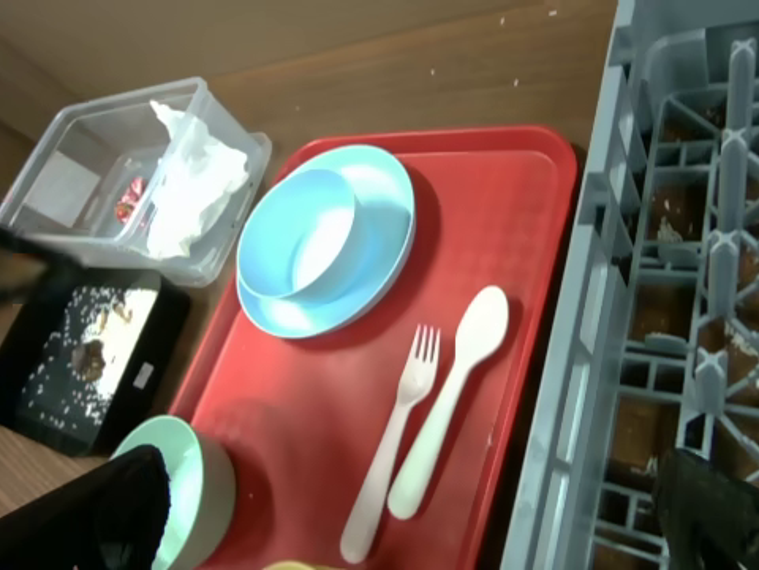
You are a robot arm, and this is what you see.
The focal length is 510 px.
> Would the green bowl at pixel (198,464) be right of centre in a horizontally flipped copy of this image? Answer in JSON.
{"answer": "yes"}
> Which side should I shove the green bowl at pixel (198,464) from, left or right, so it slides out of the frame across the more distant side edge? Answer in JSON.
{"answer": "left"}
